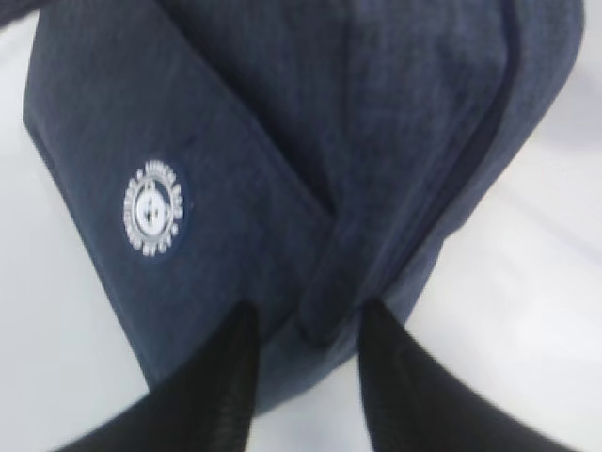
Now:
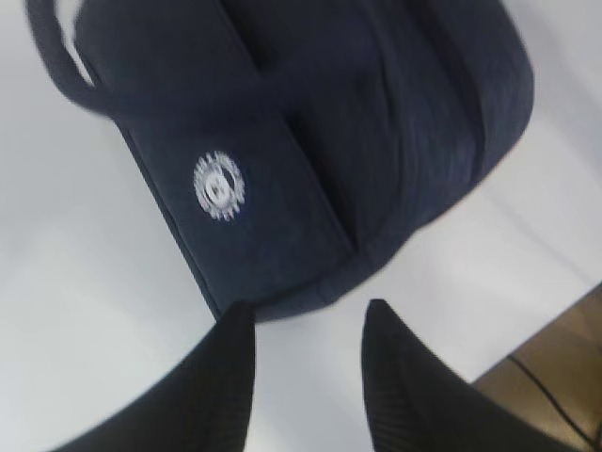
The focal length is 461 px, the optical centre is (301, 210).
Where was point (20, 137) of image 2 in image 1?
out of view
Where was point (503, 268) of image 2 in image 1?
[601, 302]
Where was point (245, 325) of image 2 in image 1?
on the gripper
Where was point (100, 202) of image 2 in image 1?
[31, 260]
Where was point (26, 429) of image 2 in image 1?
out of view
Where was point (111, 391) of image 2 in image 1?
out of view
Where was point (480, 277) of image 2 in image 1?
[571, 317]
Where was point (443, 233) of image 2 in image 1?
[501, 261]
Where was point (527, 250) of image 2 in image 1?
out of view
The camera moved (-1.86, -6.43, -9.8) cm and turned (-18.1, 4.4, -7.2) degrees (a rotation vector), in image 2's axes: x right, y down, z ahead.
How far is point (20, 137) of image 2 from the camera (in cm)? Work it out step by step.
In image 1: out of view, so can't triangulate
Depth ~ 32.9 cm
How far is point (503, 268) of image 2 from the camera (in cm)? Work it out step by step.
In image 1: (601, 302)
Lens distortion: small
Without the rotation = (601, 302) rotated by (18.1, -4.4, 7.2) degrees = (543, 187)
Parallax in y = 187 - 268 = -81 px
Pixels from centre = 187 - 210 = -23 px
Depth = (focal length * move down - pixels from centre * move ahead) / parallax = (461 * (-6.43) - (-23) * (-9.8)) / (-81) = (-2964.23 - 225.4) / (-81) = -3189.63 / (-81) = 39.4 cm
